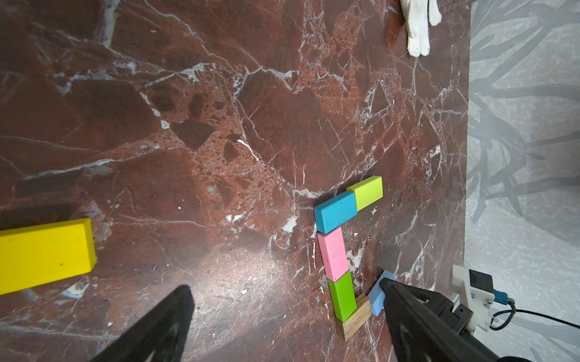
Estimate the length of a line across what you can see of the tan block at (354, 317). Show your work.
Actual size ≈ 6.3 cm
Edges: (340, 335), (370, 300)
Apparent size = √((370 − 340)² + (335 − 300)²) = 46 px
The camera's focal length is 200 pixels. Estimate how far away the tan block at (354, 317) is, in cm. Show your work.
Distance = focal length × actual size ÷ apparent size = 200 × 6.3 ÷ 46 = 27.4 cm
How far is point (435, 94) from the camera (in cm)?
40.7
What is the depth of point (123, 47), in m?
0.14
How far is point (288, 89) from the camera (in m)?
0.22
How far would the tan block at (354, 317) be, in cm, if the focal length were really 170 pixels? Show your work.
Distance = focal length × actual size ÷ apparent size = 170 × 6.3 ÷ 46 = 23.3 cm
